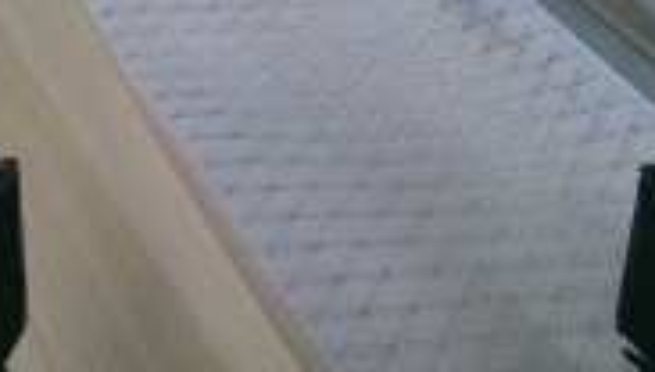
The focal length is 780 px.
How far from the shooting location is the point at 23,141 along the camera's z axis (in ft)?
0.472

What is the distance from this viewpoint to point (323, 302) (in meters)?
0.128

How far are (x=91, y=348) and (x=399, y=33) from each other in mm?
85

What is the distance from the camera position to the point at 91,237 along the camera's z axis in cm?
13.3

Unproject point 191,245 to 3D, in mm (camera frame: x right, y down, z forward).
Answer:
(-24, 10, 133)

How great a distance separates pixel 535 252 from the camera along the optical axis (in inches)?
5.25

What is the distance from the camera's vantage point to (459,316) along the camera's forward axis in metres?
0.127

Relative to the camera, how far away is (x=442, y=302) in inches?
5.06

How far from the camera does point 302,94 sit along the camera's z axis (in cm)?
15.0

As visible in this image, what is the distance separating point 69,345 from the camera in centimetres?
12.3

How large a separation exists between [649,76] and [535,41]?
0.021 meters

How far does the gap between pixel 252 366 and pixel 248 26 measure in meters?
0.071

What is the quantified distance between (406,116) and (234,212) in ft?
0.123

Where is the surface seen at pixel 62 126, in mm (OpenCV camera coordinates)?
(-51, -11, 146)

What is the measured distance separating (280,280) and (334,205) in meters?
0.017

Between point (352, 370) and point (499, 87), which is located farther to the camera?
point (499, 87)

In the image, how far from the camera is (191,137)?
14.4 cm

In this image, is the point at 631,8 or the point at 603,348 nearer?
the point at 603,348

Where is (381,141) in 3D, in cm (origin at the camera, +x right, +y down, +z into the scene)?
(0.9, -0.8, 14.4)

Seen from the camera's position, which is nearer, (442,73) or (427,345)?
(427,345)

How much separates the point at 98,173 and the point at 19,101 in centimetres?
2.5
